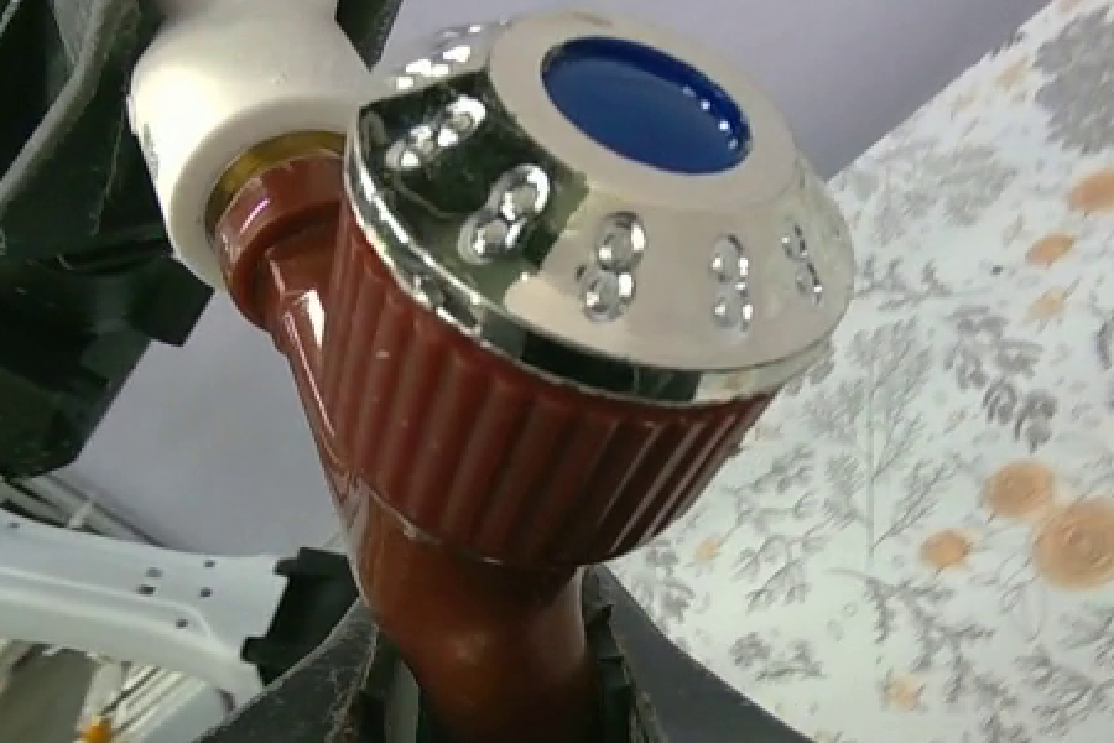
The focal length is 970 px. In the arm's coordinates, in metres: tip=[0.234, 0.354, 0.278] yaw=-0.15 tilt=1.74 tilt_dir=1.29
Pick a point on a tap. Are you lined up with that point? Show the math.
Tap: at (496, 471)
Going straight down, the gripper lands: below the image
Error right in the image ≈ 0.034 m
Error up in the image ≈ -0.038 m, after correcting for the viewing angle (in raw pixels, the point is above the landing spot)
Image right, in the arm's axes = (cos(yaw), sin(yaw)) = (cos(-0.15), sin(-0.15)) = (0.989, -0.149)
Image up, in the arm's axes = (-sin(yaw), cos(yaw)) = (0.149, 0.989)
Move = error right * image right + error up * image up = 0.034 * (0.989, -0.149) + (-0.038) * (0.149, 0.989) = (0.028, -0.043) m
New position = tip + move = (0.234, 0.354) + (0.028, -0.043) = (0.262, 0.311) m
Distance to move = sqrt(0.028^2 + (-0.043)^2) = 0.051 m
Lined up (within 0.02 m)? 0.051 >= 0.02, so no
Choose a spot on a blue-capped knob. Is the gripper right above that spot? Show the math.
Blue-capped knob: at (597, 182)
Going straight down, the gripper lands: below the image
Error right in the image ≈ 0.055 m
Error up in the image ≈ -0.031 m, after correcting for the viewing angle (in raw pixels, the point is above the landing spot)
Image right, in the arm's axes = (cos(yaw), sin(yaw)) = (cos(-0.15), sin(-0.15)) = (0.989, -0.149)
Image up, in the arm's axes = (-sin(yaw), cos(yaw)) = (0.149, 0.989)
Move = error right * image right + error up * image up = 0.055 * (0.989, -0.149) + (-0.031) * (0.149, 0.989) = (0.050, -0.039) m
New position = tip + move = (0.234, 0.354) + (0.050, -0.039) = (0.284, 0.315) m
Distance to move = sqrt(0.050^2 + (-0.039)^2) = 0.063 m
Lined up (within 0.02 m)? 0.063 >= 0.02, so no
